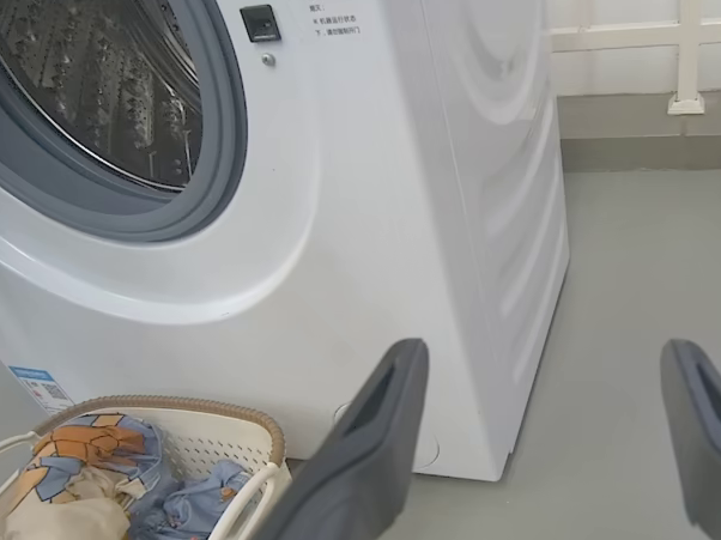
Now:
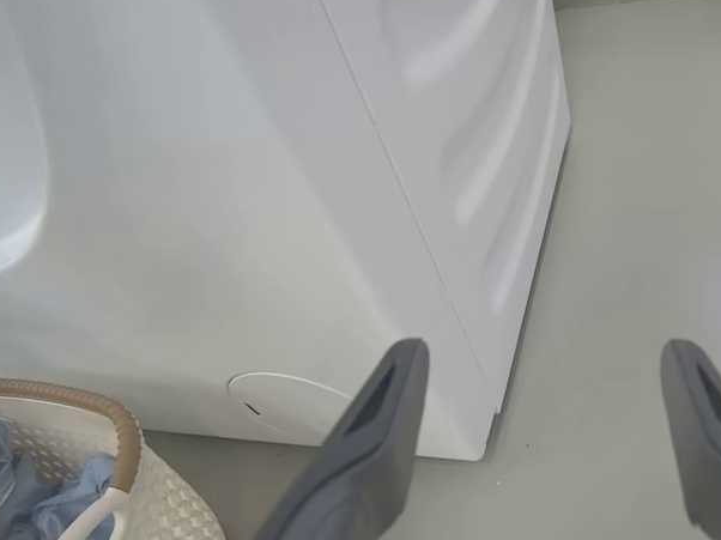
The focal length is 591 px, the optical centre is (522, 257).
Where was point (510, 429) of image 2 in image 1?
[519, 465]
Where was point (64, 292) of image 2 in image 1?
[252, 335]
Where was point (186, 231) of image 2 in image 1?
[362, 300]
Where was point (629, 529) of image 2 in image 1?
[599, 533]
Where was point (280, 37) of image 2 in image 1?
[447, 209]
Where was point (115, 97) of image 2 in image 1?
[358, 228]
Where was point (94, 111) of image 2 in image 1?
[342, 233]
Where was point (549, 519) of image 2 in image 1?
[544, 525]
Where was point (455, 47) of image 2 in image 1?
[510, 208]
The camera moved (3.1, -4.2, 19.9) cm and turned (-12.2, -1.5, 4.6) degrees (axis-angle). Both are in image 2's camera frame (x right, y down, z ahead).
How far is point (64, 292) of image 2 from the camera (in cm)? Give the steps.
Match in image 1: (252, 335)
Lens distortion: too large to triangulate
Estimated depth: about 31.2 cm
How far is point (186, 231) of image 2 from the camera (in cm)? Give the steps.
Match in image 1: (362, 300)
Lens distortion: small
With the camera's turn undone = (362, 300) rotated by (12.2, 1.5, -4.6) degrees = (377, 186)
Shift in x = 377 - 186 = 191 px
Pixels from centre = 377 - 522 = -145 px
Depth = (focal length * move right - pixels from centre * move ahead) / shift = (591 * 3.1 - (-145) * 19.9) / 191 = (1832.1 - (-2885.5)) / 191 = 4717.6 / 191 = 24.7 cm
